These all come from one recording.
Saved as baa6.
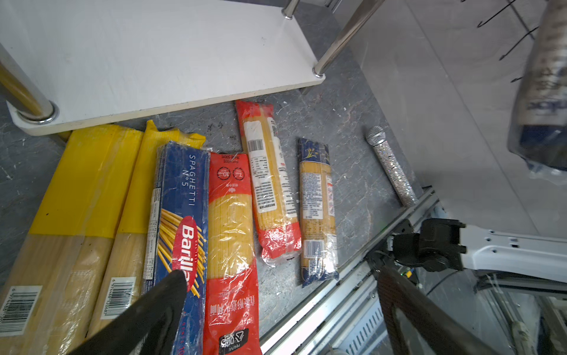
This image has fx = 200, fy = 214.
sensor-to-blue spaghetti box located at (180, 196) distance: 10.1 in
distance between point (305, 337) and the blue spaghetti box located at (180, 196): 11.8 in
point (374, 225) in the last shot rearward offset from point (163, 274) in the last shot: 10.5 in
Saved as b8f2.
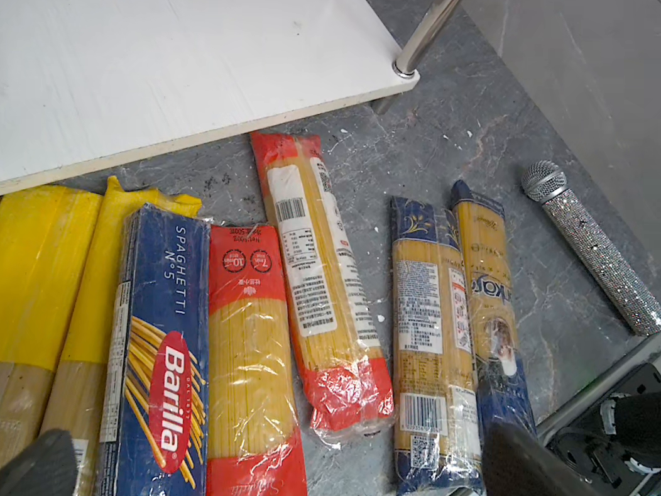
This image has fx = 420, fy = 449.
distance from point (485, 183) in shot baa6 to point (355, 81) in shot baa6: 18.6 in
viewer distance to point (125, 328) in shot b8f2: 11.2 in
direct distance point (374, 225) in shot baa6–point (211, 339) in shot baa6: 16.0 in
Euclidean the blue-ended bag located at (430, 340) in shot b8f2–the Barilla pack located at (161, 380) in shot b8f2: 9.8 in
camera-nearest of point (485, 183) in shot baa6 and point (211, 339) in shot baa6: point (211, 339) in shot baa6
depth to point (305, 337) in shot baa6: 13.2 in
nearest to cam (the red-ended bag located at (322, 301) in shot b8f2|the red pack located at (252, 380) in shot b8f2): the red pack
